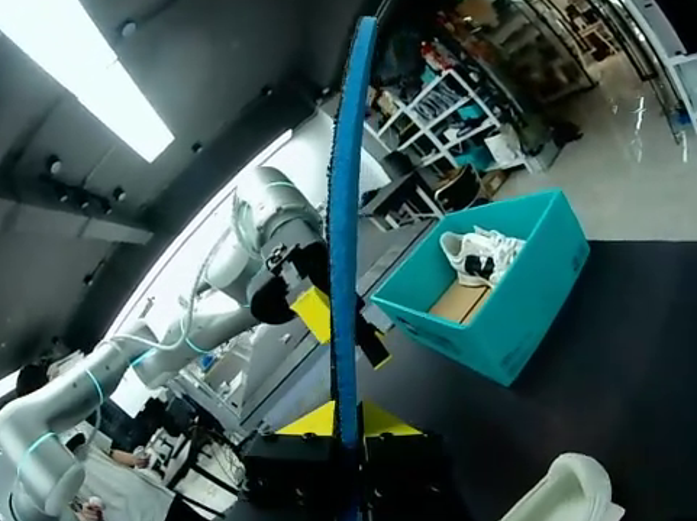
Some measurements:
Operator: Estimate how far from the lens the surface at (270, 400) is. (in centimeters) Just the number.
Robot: 117.4
